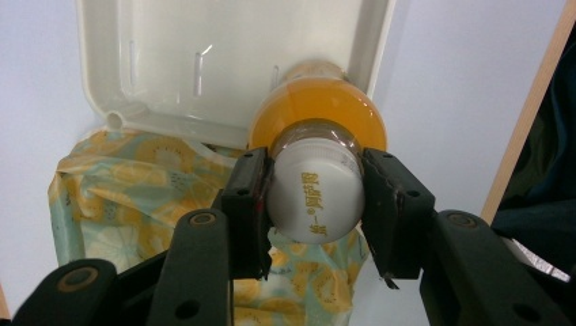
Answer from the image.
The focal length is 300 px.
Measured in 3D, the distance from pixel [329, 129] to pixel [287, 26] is 13.6 cm.
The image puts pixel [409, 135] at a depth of 24.3 cm.
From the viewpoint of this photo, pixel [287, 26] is 21.9 cm away.
